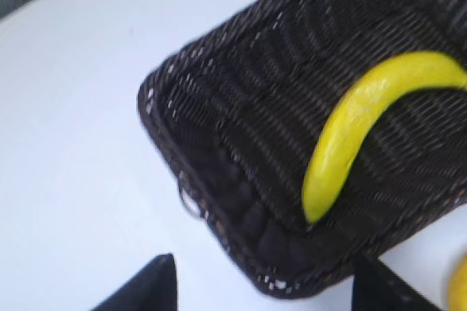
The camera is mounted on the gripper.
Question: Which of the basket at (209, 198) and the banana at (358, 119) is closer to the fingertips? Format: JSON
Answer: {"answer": "basket"}

